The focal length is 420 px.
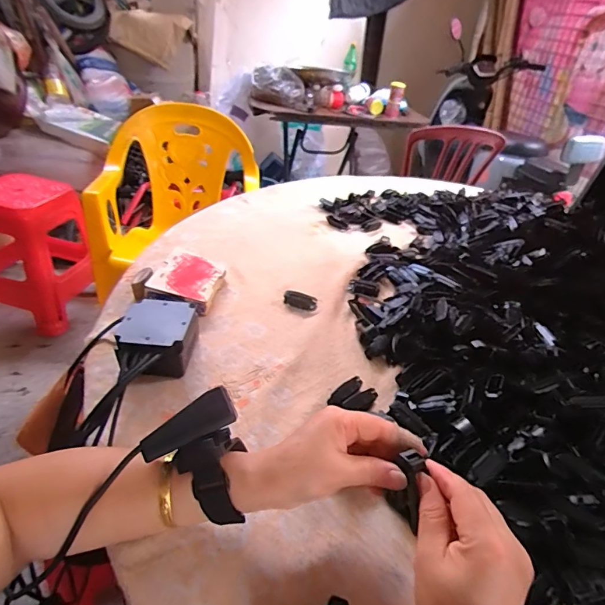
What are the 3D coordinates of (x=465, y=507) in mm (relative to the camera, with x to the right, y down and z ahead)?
(105, 132, 272)

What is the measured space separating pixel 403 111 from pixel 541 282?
174.2cm

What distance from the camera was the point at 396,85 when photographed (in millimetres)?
2015

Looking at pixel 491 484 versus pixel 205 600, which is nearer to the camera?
pixel 205 600

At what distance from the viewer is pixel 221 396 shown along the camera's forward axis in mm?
318

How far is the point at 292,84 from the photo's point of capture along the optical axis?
79.07 inches

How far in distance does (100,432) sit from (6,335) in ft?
5.08

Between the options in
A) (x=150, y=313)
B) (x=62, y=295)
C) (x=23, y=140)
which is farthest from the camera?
(x=23, y=140)

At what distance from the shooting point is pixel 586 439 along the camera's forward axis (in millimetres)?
380

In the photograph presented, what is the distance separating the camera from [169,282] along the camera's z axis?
1.862 ft

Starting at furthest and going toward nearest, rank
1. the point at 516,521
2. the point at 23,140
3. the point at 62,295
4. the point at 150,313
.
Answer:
the point at 23,140 → the point at 62,295 → the point at 150,313 → the point at 516,521

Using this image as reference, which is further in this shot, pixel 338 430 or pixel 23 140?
pixel 23 140

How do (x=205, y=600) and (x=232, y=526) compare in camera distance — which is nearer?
(x=205, y=600)

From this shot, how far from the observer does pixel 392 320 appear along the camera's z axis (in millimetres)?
563

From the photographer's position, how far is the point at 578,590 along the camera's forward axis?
31.3cm

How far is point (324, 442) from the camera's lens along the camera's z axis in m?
0.32

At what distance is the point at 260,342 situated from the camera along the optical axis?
1.789ft

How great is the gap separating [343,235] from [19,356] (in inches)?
53.87

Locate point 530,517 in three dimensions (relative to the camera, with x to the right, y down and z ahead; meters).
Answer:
(0.187, 0.176, 0.347)

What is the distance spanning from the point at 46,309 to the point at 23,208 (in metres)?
0.39

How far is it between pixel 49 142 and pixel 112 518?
2.24 meters

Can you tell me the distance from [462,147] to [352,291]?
129.6 centimetres

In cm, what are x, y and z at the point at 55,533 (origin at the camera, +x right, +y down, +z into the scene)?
(-18.0, 16.8, 30.7)
